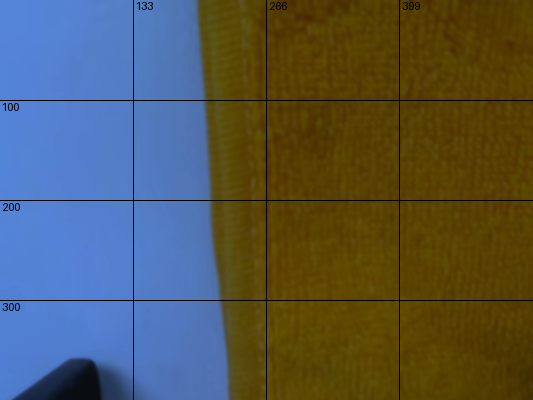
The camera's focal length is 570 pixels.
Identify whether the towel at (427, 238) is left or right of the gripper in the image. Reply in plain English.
Right, no doubt.
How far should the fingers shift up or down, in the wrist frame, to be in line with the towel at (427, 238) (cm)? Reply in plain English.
Shift 3.2 centimetres up to line up.
